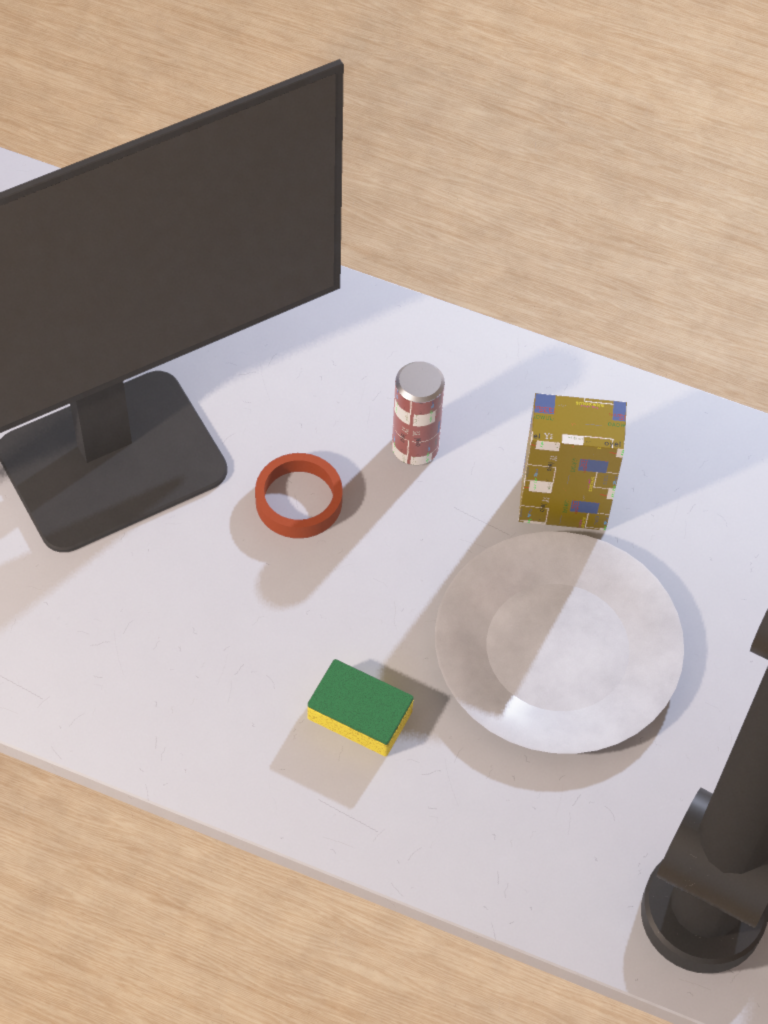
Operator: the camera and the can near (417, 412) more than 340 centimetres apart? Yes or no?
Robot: No.
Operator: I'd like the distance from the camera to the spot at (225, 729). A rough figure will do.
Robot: Roughly 218 centimetres.
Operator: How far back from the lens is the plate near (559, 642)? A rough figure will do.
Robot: Somewhere near 224 centimetres.
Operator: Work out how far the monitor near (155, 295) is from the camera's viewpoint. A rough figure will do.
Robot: It's about 213 centimetres away.
